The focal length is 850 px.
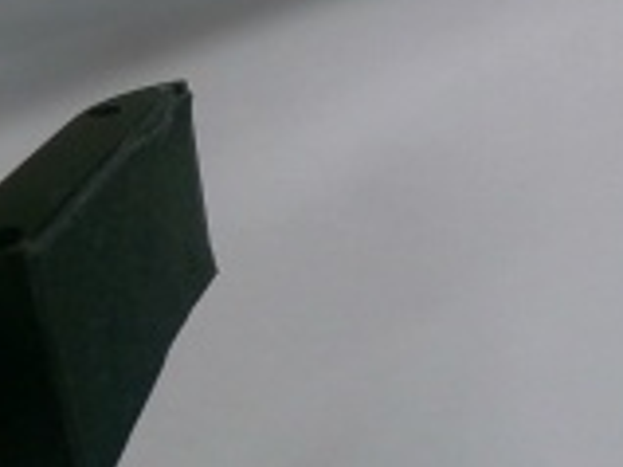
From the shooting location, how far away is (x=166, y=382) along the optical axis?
19.3 cm

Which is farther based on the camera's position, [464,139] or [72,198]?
[464,139]

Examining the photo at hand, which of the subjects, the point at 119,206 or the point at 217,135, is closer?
the point at 119,206

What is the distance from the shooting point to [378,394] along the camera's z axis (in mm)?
196

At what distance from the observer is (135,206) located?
0.093 meters

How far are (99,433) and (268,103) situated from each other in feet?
0.490

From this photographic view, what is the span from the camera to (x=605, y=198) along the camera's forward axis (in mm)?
223

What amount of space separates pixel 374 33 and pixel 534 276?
8.3 centimetres

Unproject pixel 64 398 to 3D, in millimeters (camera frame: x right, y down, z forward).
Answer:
(-21, 14, 81)

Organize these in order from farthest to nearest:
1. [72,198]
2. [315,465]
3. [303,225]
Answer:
1. [303,225]
2. [315,465]
3. [72,198]

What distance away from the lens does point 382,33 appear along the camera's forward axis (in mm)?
239

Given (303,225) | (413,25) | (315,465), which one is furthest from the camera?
(413,25)

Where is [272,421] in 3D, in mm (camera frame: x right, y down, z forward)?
(-8, 40, 191)

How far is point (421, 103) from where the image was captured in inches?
9.06

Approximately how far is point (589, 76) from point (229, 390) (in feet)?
0.444

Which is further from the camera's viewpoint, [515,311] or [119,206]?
[515,311]

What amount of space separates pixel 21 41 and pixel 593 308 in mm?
160

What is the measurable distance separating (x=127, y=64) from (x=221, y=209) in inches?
1.89

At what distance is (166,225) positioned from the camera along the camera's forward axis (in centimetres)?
10.0

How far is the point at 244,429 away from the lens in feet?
0.625

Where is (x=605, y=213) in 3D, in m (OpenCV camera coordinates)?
(0.079, -0.005, 0.221)

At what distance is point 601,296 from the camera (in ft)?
0.690

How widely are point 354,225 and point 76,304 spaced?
0.135m
